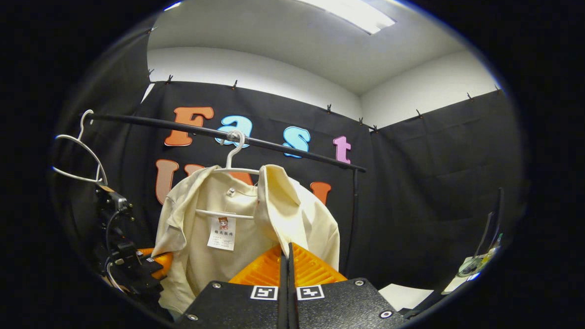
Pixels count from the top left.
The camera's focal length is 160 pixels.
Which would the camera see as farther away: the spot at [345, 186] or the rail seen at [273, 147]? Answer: the spot at [345, 186]
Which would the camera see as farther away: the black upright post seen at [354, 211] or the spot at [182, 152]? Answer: the spot at [182, 152]
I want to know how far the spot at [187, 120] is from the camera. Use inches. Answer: 33 inches
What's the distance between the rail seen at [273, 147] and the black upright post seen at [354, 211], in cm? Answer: 37 centimeters
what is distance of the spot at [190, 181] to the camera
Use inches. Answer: 12 inches
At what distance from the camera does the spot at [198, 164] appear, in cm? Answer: 82 centimeters
